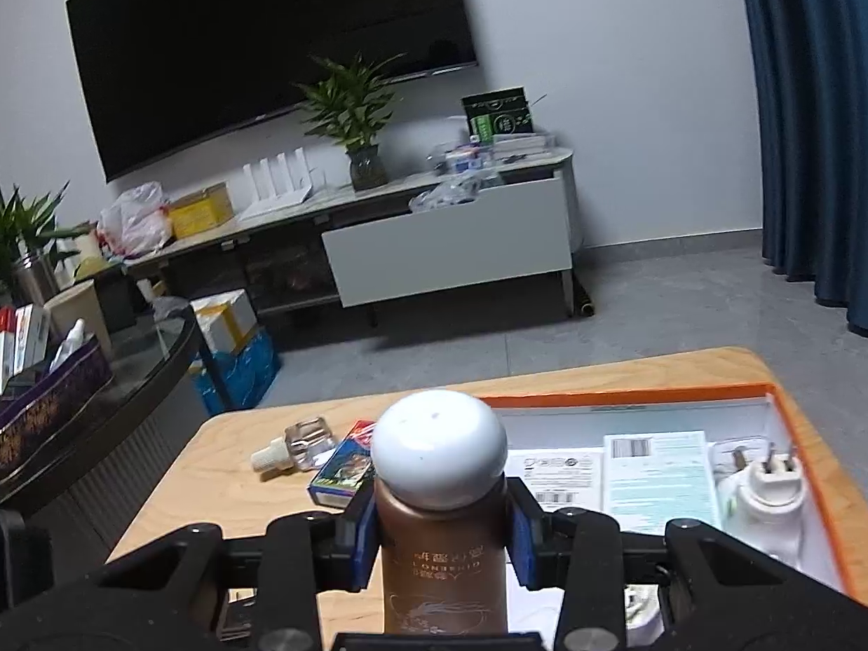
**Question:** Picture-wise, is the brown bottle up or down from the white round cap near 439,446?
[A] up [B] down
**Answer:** B

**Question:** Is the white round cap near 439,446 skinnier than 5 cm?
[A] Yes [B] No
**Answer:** A

